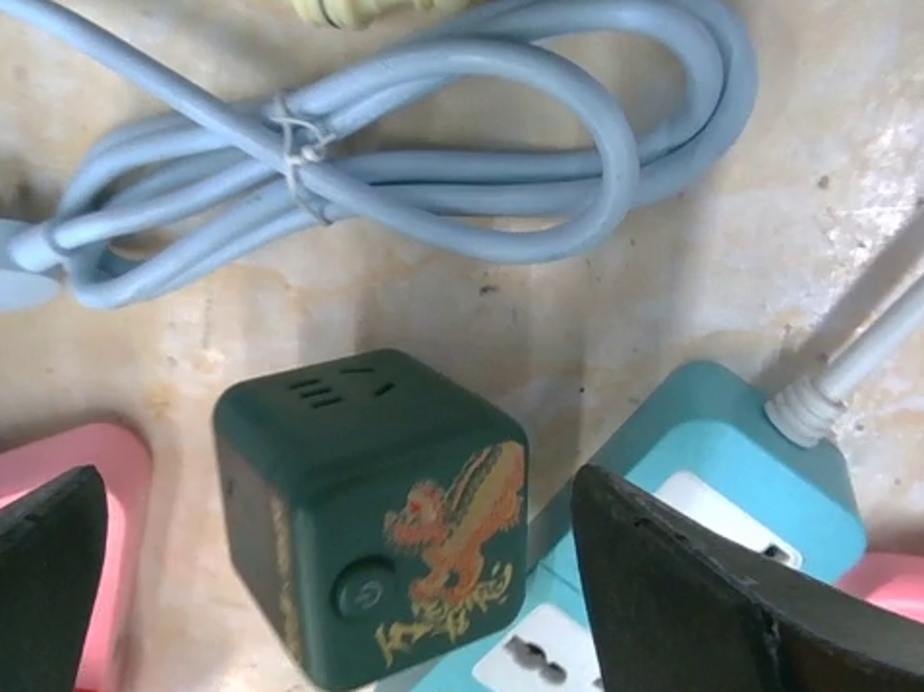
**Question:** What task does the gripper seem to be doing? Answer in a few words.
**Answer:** Picking up a cube-shaped socket

**Question:** I want the one farther from the camera, the teal power strip located at (548, 671) or the dark green socket cube located at (374, 517).
**Answer:** the teal power strip

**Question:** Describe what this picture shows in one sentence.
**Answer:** A gripper's two dark fingers are on either side of a dark green socket cube with an orange and gold design, with a tied bundle of light blue cable, a teal power strip and some pink objects around it on a worn, pale surface.

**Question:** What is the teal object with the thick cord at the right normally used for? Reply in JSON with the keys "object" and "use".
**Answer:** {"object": "power strip", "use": "supplying electricity to devices plugged into it"}

**Question:** Could a parallel gripper set to 10 centimetres close around the dark green socket cube located at (374, 517)?
**Answer:** yes

